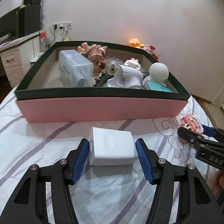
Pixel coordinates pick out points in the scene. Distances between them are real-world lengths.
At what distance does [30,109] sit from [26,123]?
3.3 cm

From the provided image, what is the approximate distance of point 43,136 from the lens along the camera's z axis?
11.9cm

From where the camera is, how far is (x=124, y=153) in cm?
10.2

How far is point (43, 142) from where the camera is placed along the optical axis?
11.3 cm

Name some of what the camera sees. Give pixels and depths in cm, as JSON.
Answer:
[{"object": "pale blue case", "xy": [74, 69], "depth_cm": 13.1}, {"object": "brick model", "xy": [190, 123], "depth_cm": 15.3}, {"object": "white plug-in adapter", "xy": [112, 148], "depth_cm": 10.2}, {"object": "white hair dryer", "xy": [127, 76], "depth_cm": 16.3}]

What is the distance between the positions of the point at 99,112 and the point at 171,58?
1.647 metres

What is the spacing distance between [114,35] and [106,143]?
1320 millimetres

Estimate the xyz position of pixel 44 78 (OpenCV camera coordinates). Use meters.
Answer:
(-0.140, -0.070, 0.182)

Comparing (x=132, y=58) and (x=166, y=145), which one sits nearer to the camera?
(x=166, y=145)

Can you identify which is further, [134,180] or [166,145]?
[166,145]

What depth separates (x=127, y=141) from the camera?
0.113 m

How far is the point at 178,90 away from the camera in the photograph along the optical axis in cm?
18.5

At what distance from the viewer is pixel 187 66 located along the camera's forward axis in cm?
133.4

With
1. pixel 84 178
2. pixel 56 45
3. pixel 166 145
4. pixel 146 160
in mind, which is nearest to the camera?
pixel 146 160

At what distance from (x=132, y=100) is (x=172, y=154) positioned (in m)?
0.106

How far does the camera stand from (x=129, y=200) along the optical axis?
0.089 meters

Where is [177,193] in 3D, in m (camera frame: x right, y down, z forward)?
(0.094, 0.115, 0.095)

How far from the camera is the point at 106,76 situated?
0.211m
